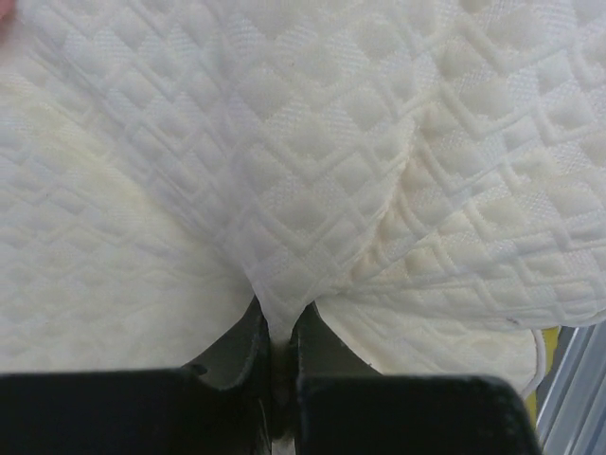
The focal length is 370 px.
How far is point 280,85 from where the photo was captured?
0.300ft

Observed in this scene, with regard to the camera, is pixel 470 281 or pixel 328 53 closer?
pixel 328 53

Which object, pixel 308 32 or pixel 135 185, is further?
pixel 135 185

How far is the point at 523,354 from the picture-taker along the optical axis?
126 mm

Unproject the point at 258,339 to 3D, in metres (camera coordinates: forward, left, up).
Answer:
(0.092, 0.012, -0.027)

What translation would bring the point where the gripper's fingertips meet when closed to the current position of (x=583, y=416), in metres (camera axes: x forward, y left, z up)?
(0.167, -0.245, -0.136)

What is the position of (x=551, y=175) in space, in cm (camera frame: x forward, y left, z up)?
(10.4, -6.9, 1.6)

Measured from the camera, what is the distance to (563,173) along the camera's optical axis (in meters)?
0.104

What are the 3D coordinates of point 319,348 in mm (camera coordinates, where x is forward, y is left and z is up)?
(85, -2, -27)

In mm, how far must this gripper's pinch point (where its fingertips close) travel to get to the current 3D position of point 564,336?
278

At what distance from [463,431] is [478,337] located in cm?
10.6

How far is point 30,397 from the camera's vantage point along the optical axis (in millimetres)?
32

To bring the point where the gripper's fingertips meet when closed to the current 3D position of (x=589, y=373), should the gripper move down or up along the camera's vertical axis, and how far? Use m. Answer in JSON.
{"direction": "down", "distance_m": 0.097}

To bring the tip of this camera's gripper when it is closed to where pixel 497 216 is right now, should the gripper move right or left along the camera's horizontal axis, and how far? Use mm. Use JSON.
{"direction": "right", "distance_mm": 63}

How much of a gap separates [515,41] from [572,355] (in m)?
0.313

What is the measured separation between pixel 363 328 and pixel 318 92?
0.074 m

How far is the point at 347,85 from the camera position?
9.1cm

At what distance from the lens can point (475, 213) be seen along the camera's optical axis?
108 millimetres

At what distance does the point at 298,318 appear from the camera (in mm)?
107

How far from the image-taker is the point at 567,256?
111 mm

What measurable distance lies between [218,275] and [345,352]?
0.054 meters

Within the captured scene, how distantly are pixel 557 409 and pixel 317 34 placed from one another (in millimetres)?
364

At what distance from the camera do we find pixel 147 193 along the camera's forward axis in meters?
0.117

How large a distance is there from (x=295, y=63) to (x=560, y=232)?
8.9 cm
